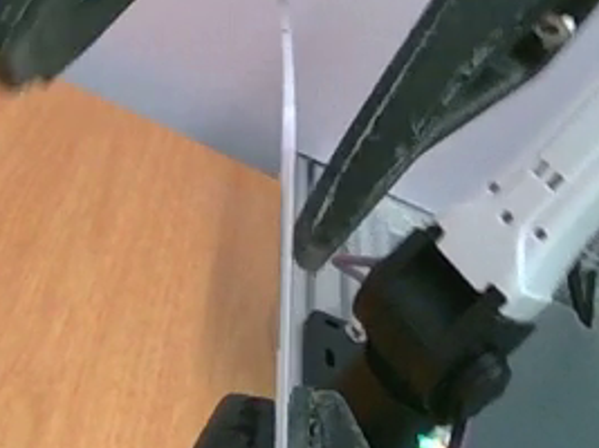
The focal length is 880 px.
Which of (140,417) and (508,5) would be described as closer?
(508,5)

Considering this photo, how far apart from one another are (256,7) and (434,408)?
0.370m

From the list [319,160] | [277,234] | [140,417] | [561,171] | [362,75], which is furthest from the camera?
[319,160]

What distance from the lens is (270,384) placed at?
55.7 centimetres

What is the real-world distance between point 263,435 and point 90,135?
600 mm

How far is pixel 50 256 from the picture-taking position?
1.777 ft

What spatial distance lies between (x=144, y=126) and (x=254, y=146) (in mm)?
110

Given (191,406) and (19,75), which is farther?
(191,406)

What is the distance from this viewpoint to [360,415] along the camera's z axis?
1.664ft

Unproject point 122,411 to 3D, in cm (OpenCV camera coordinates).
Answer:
(-9.6, 10.0, 48.4)

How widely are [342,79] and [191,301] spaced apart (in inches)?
10.42

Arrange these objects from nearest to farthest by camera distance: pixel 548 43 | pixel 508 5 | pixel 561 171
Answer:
1. pixel 508 5
2. pixel 548 43
3. pixel 561 171

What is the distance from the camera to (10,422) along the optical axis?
44.2 cm

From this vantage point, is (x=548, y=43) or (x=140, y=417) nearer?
(x=548, y=43)

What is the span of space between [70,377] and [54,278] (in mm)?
73

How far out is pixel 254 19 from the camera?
0.708m

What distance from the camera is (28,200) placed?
1.873ft

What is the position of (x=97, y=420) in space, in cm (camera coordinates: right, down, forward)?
(-10.6, 10.2, 47.0)

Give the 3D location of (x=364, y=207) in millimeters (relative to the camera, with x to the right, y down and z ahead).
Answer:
(8, -2, 115)

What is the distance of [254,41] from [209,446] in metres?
0.662

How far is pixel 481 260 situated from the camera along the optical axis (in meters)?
0.454

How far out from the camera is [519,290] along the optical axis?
44.3 cm

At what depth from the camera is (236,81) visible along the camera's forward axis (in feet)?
2.422
